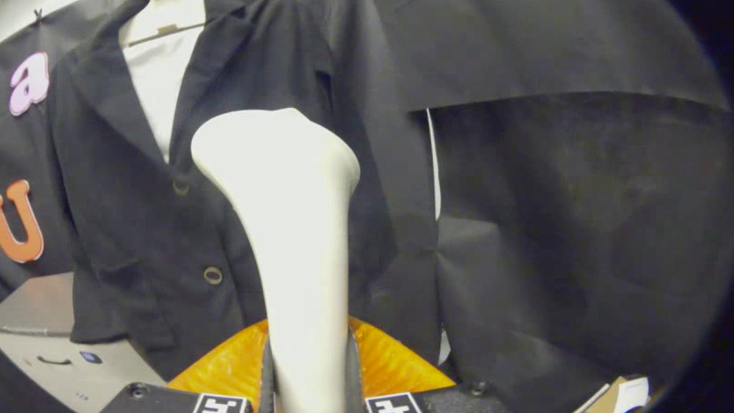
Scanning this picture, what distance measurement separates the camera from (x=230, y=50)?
27.1 centimetres

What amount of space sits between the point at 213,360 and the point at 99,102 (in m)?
0.342

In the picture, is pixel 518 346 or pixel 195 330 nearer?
pixel 195 330

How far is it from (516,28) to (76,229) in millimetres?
861

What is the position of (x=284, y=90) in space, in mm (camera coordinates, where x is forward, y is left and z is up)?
(314, 93, 159)

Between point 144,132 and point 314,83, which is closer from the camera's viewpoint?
point 144,132

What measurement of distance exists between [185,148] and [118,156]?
8.8 cm

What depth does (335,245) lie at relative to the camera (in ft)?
0.419

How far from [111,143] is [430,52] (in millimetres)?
739

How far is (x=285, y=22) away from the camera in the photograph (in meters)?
0.307

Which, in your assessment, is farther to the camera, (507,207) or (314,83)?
(507,207)

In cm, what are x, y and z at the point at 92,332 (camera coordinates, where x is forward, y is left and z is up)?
(23.7, 37.6, -21.5)

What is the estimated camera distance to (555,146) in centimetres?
54.4

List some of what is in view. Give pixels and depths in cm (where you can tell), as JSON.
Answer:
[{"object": "grey cabinet", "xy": [41, 327]}, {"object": "black cloth wall", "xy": [543, 189], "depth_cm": 62.2}, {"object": "white shirt", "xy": [160, 83], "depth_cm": 25.3}, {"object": "black jacket", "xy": [160, 189], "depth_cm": 26.5}, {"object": "white hanger", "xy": [169, 6]}, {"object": "small cardboard box", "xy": [602, 408]}]

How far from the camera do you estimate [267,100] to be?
1.012ft

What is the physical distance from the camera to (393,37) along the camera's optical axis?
0.757m

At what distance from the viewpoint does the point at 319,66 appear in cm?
32.8

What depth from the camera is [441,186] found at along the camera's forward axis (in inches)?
37.71
